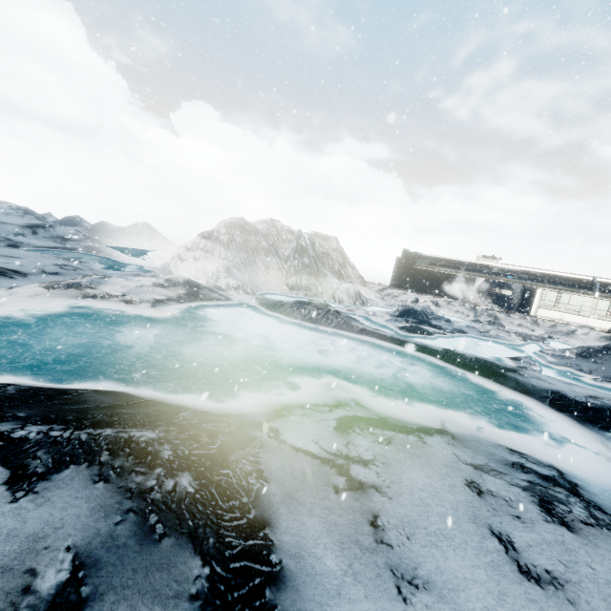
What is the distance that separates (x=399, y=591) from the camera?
3000 mm

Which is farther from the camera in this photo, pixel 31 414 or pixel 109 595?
pixel 31 414

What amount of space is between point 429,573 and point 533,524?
1752mm

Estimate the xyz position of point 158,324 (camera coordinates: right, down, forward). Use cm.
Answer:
(-529, 67, 1102)

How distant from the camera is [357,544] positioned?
3.46m

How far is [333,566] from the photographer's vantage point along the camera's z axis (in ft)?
10.4

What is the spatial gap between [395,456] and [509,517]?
1551 millimetres

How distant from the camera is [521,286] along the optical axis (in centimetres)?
2938

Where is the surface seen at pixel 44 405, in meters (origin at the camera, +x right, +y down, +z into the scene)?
(-3.51, 1.34, 4.11)

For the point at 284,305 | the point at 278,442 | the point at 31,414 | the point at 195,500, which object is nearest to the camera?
the point at 195,500

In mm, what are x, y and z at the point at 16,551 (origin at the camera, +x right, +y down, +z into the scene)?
(-2173, 1850, 2299)

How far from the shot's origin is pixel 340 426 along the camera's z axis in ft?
18.2

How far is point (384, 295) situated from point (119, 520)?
29.8 m

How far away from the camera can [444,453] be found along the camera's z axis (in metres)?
5.21

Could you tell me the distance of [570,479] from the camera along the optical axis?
17.7 feet

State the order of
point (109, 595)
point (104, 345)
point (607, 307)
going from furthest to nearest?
point (607, 307) → point (104, 345) → point (109, 595)

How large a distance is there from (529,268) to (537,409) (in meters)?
28.8

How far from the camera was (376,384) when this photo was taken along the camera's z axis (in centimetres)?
915

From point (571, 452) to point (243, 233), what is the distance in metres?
22.6

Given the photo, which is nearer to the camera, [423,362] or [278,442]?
[278,442]

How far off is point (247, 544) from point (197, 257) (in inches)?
806

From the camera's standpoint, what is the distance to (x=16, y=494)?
267 centimetres
